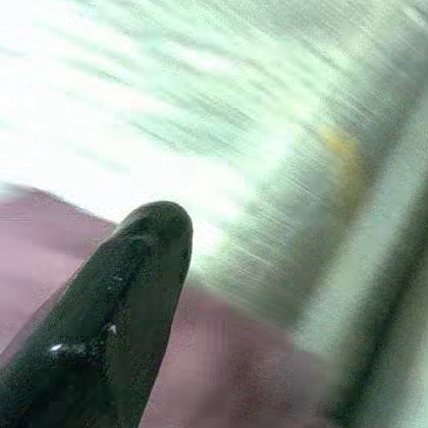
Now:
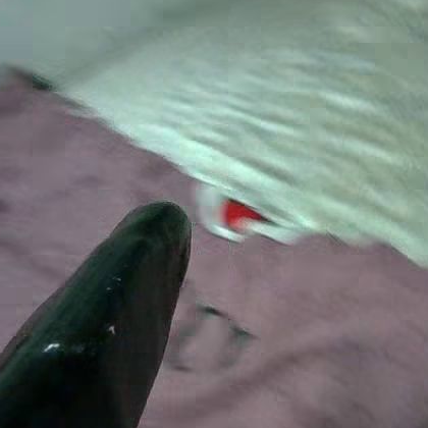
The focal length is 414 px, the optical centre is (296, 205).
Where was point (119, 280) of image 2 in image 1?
on the gripper
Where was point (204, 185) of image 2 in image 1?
out of view
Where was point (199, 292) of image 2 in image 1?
out of view
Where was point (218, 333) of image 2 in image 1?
out of view
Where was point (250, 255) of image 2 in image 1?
out of view
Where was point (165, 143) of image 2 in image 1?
out of view
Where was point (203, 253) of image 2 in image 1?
out of view
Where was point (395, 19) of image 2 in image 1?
out of view
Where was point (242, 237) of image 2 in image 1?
out of view
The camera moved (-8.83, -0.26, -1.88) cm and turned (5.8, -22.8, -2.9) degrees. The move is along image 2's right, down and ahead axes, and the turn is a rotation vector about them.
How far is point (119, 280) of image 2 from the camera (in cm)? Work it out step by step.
Match in image 1: it moves with the camera, so can't triangulate
Depth by eye ≈ 6.6 cm
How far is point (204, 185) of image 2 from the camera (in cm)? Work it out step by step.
Match in image 1: out of view, so can't triangulate
Depth by eye ≈ 39.8 cm
